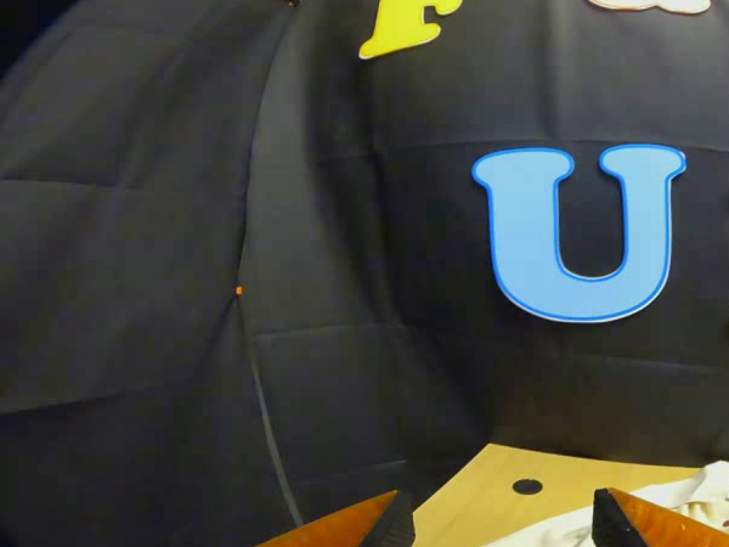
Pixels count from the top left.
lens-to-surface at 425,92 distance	668 mm
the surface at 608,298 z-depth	498 mm
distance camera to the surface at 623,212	470 mm
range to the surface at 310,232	783 mm
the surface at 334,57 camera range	744 mm
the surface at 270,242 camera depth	764 mm
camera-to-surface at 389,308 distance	788 mm
